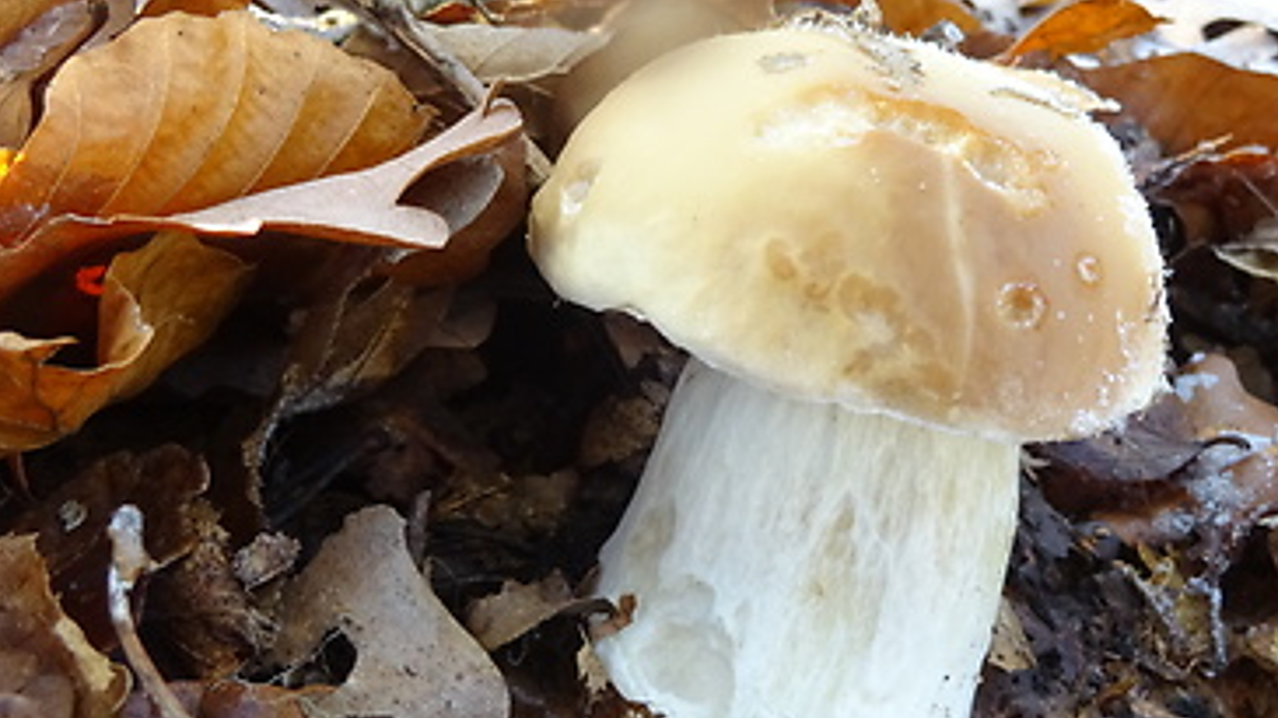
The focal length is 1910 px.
### which one is more distant the mushroom stem @ (x=821, y=607) or the yellow leaf @ (x=26, y=373)
mushroom stem

### How far would I have to move to get from the tan mushroom cap @ (x=866, y=232) to the mushroom stem @ (x=821, y=607) in a straight line? [centimetres]
6.0

### How long is the tan mushroom cap @ (x=866, y=232) from one end to the other? [centimetres]
7.1

### How far is the yellow leaf @ (x=26, y=373) located from the dry brown leaf @ (x=197, y=124)? [centimetres]
3.4

